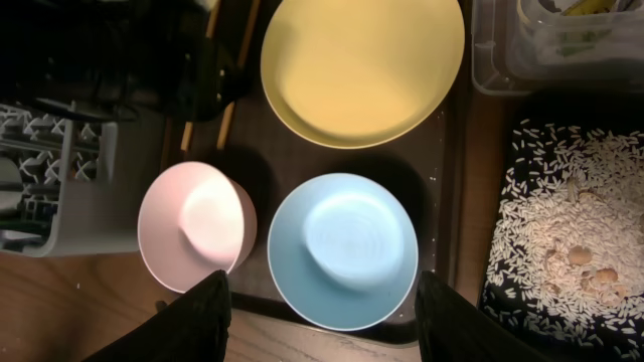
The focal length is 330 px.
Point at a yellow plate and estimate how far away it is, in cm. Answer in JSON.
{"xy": [360, 55], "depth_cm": 31.1}
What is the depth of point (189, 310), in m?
0.08
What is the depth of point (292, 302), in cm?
26.3
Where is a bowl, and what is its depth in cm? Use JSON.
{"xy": [343, 246], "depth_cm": 29.6}
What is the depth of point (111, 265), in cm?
38.4
